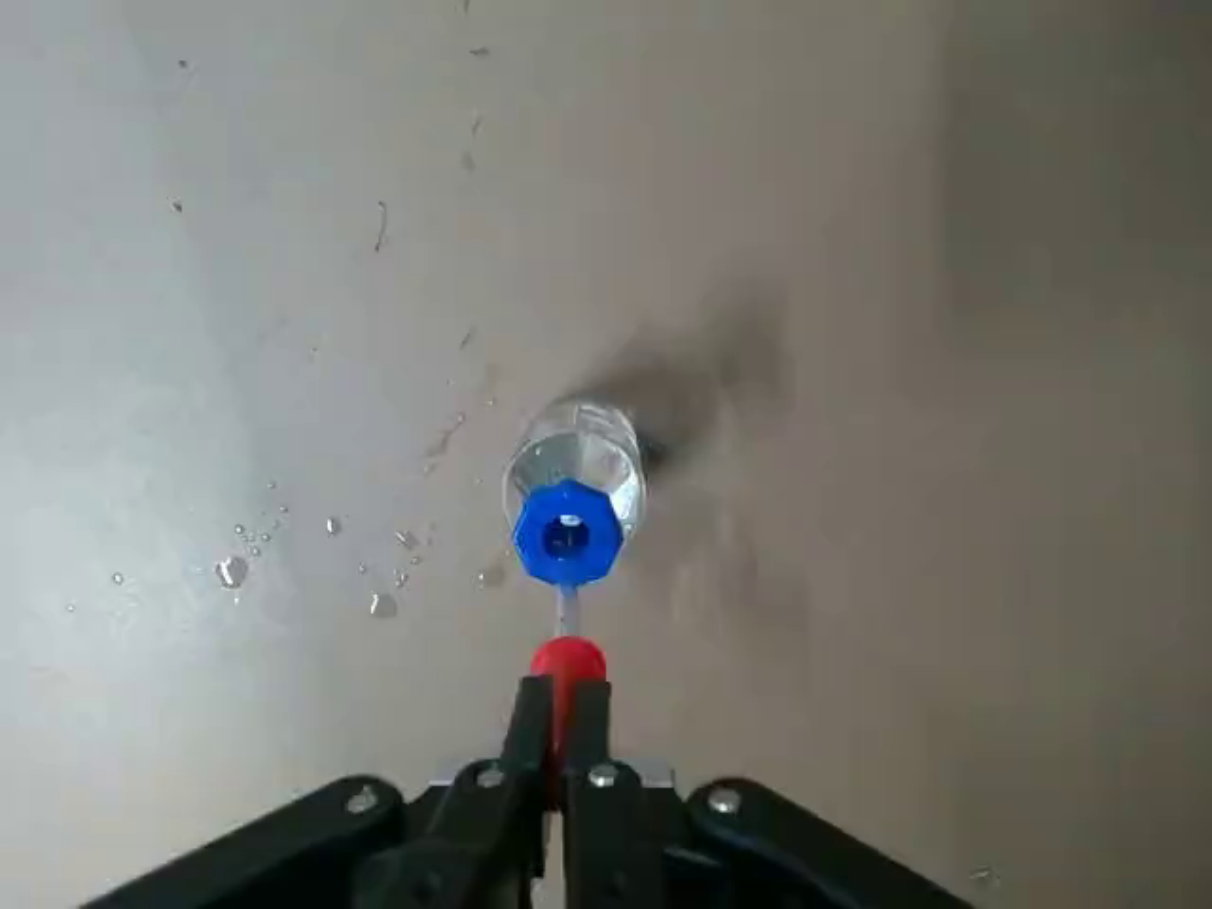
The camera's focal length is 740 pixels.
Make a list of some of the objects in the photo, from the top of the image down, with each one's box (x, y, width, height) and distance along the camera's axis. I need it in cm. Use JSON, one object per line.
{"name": "clear plastic bottle", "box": [504, 398, 142, 144], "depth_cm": 28.3}
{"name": "blue plastic cap", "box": [513, 479, 110, 108], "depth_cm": 24.6}

